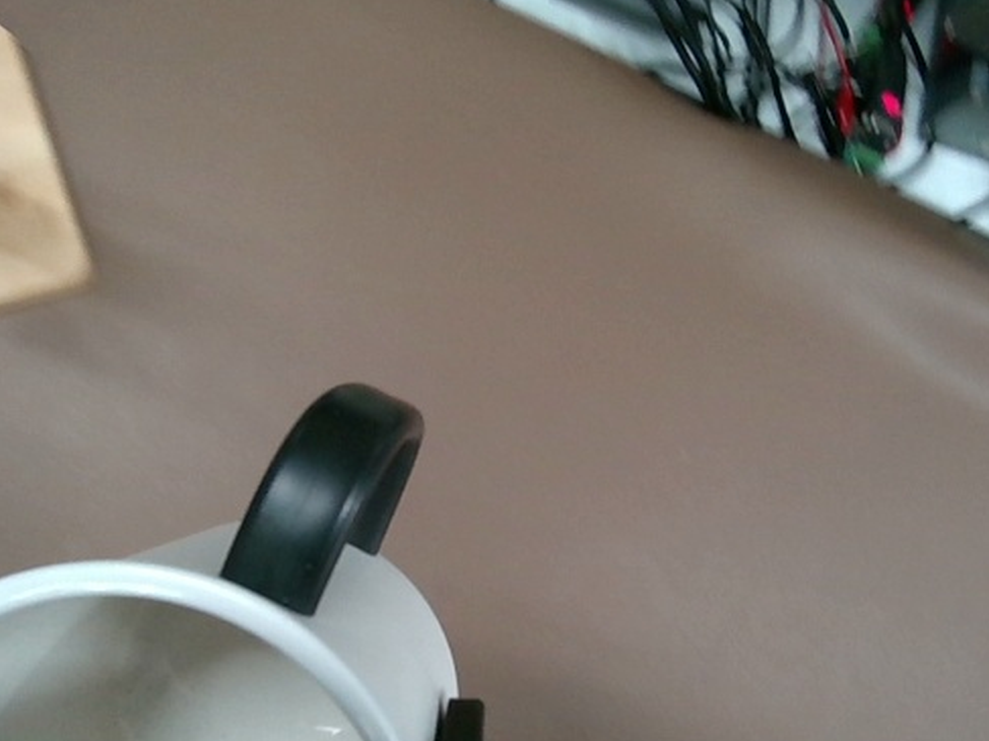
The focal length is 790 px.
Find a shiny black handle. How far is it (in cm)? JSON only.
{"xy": [332, 486], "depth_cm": 12.2}
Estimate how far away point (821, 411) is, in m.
0.535
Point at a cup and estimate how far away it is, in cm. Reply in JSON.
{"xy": [80, 701], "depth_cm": 17.0}
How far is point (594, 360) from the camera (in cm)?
51.0
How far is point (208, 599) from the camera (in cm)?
11.7
